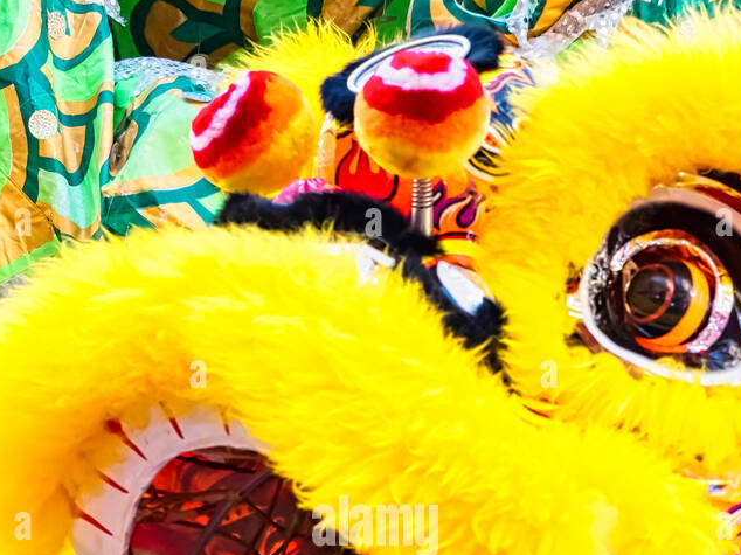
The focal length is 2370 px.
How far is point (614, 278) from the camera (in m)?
2.014
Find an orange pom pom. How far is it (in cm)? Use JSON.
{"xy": [421, 112], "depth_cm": 194.0}
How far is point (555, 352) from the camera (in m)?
1.970
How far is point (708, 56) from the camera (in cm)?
199.5
